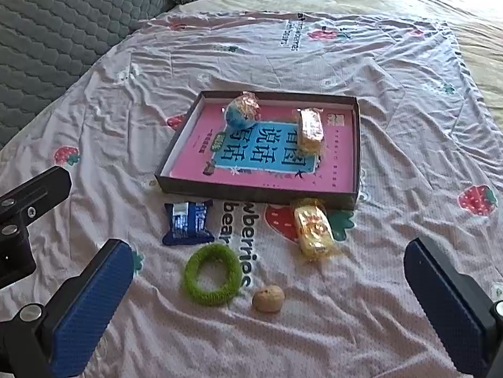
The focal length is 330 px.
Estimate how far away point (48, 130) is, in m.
0.608
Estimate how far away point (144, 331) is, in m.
0.317
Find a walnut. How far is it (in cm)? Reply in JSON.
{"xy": [269, 299], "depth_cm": 32.8}
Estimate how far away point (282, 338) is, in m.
0.307
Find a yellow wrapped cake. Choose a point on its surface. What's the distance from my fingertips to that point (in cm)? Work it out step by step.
Where the fingertips would meet: pixel (273, 236), depth ≈ 12.9 cm
Yellow wrapped cake: pixel (314, 227), depth ≈ 40.0 cm
Ahead = object depth - fingertip depth = 40.0 - 12.9 = 27.1 cm
Right of the fingertips ≈ 5.4 cm
Down from the fingertips ≈ 6.5 cm
Straight-line distance = sqrt(ahead^2 + right^2 + down^2) = sqrt(27.1^2 + 5.4^2 + 6.5^2) = 28.4 cm
